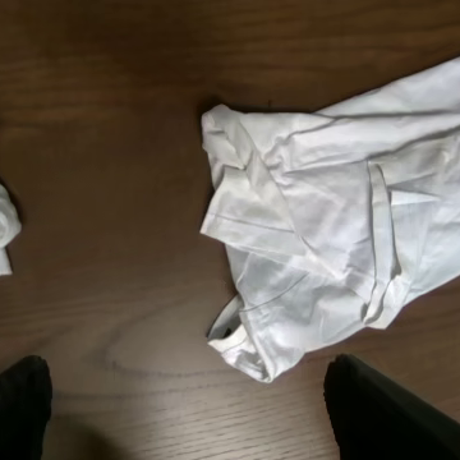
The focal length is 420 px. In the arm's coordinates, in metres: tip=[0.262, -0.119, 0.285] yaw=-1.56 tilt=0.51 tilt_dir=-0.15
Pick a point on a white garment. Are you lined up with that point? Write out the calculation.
White garment: pixel (378, 191)
Going straight down, the gripper lands at: (159, 281)
Error right in the image ≈ 0.214 m
Error up in the image ≈ 0.090 m
Image right, in the arm's axes = (cos(yaw), sin(yaw)) = (cos(-1.56), sin(-1.56)) = (0.011, -1.000)
Image up, in the arm's axes = (-sin(yaw), cos(yaw)) = (1.000, 0.011)
Move = error right · image right + error up · image up = 0.214 · (0.011, -1.000) + 0.090 · (1.000, 0.011) = (0.092, -0.213) m
Goal = tip + move = (0.262, -0.119) + (0.092, -0.213) = (0.354, -0.332) m
Distance to move = √(0.092² + (-0.213)²) = 0.232 m
Lined up (within 0.02 m)? 0.232 ≥ 0.02, so no
